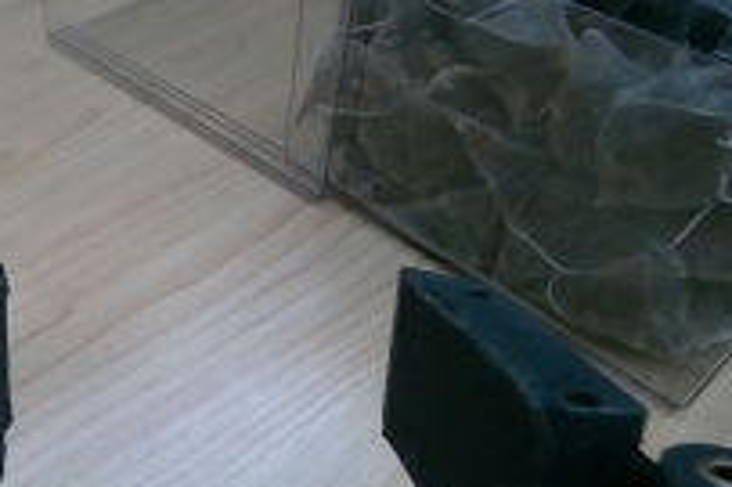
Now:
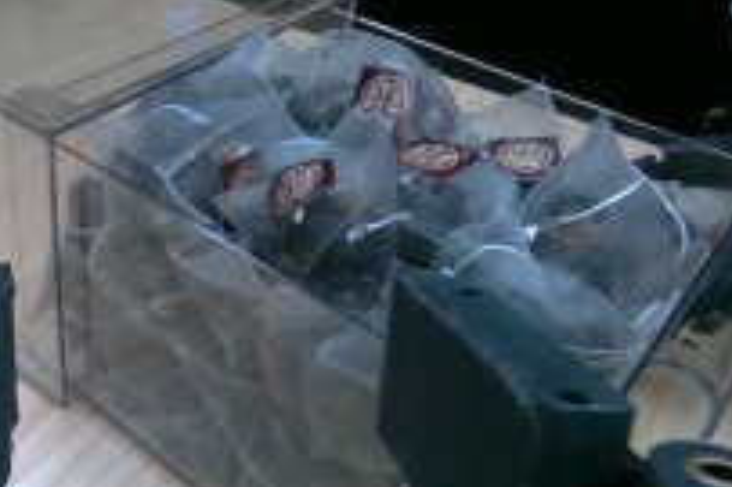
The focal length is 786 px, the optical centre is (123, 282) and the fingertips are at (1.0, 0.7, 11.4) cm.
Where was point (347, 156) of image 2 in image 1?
out of view
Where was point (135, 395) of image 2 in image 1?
[398, 181]
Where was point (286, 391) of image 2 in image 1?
[571, 150]
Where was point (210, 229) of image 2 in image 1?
out of view
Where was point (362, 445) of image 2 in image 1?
[657, 182]
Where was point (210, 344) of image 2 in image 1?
[495, 112]
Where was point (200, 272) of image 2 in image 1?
[499, 31]
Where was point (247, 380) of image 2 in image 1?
[528, 144]
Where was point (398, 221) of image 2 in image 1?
out of view
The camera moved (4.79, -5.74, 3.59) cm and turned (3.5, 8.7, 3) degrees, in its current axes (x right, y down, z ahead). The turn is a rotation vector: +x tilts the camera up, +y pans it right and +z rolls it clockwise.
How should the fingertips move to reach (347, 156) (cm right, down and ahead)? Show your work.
In image 1: out of view, so can't triangulate
Depth ≈ 18.9 cm
Right of the camera = (x - centre x) * depth / focal length = (347 - 123) * 18.9 / 786 = 5.4 cm
Down from the camera = (y - centre y) * depth / focal length = (156 - 282) * 18.9 / 786 = -3.0 cm
From the fingertips = (right, down, depth) - fingertips = (5.4, -3.0, 18.9) - (1.0, 0.7, 11.4) = (4.4, -3.7, 7.5) cm
Between the fingers? no
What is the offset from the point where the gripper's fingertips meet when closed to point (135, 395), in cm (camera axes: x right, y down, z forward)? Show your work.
In image 1: (398, 181)
Lens distortion: small
Without the rotation = (398, 181) rotated by (-3.5, -8.7, -3) degrees = (265, 222)
Shift in y = 222 - 395 = -173 px
Pixels from centre = 222 - 282 = -60 px
Depth = (focal length * move down - pixels from centre * move ahead) / shift = (786 * (-5.74) - (-60) * 3.59) / (-173) = (-4511.64 - (-215.4)) / (-173) = -4296.24 / (-173) = 24.8 cm
Right of the camera = (x - centre x) * depth / focal length = (135 - 123) * 24.8 / 786 = 0.4 cm
Down from the camera = (y - centre y) * depth / focal length = (395 - 282) * 24.8 / 786 = 3.6 cm
From the fingertips = (right, down, depth) - fingertips = (0.4, 3.6, 24.8) - (1.0, 0.7, 11.4) = (-0.6, 2.9, 13.4) cm
Between the fingers? no
